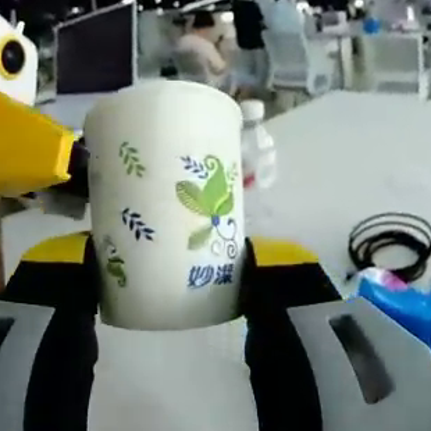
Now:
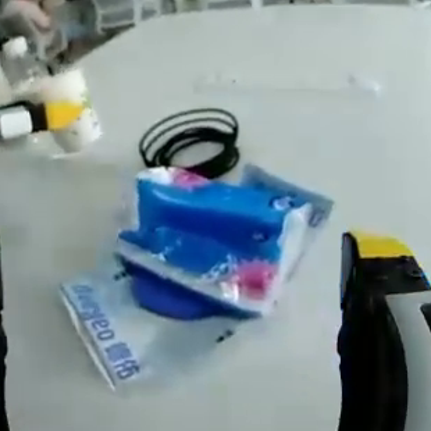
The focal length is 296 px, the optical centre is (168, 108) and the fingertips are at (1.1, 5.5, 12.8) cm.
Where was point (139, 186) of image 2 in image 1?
[361, 284]
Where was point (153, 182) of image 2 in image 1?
[372, 282]
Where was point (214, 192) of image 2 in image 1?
[413, 297]
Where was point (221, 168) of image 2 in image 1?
[414, 275]
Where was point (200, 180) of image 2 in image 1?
[400, 283]
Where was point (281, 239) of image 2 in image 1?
out of view
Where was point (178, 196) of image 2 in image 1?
[393, 299]
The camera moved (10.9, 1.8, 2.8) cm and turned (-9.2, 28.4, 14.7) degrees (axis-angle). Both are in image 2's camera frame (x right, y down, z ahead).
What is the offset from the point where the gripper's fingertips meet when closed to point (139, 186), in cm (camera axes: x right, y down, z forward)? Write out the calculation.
Match in image 1: (361, 284)
Lens distortion: too large to triangulate
Estimated depth ≈ 24.0 cm
Right of the camera ≈ -2.4 cm
Down from the camera ≈ 6.5 cm
Offset = (right, down, depth) - fingertips = (-2.4, 6.5, 24.0) - (1.1, 5.5, 12.8) = (-3.5, 1.0, 11.2) cm
Between the fingers? no
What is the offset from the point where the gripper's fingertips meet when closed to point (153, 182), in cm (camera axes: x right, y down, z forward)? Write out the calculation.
Match in image 1: (372, 282)
Lens distortion: too large to triangulate
Estimated depth ≈ 24.1 cm
Right of the camera ≈ -1.2 cm
Down from the camera ≈ 6.2 cm
Offset = (right, down, depth) - fingertips = (-1.2, 6.2, 24.1) - (1.1, 5.5, 12.8) = (-2.3, 0.7, 11.3) cm
Between the fingers? no
